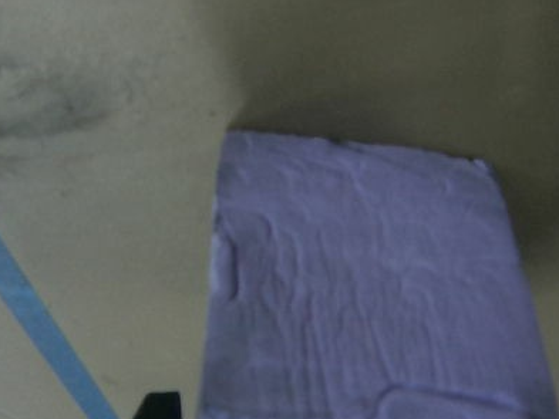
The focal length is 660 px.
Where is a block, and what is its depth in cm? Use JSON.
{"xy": [369, 307], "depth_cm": 11.1}
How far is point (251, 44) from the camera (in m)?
0.13
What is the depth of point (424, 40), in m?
0.13
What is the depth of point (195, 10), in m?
0.12
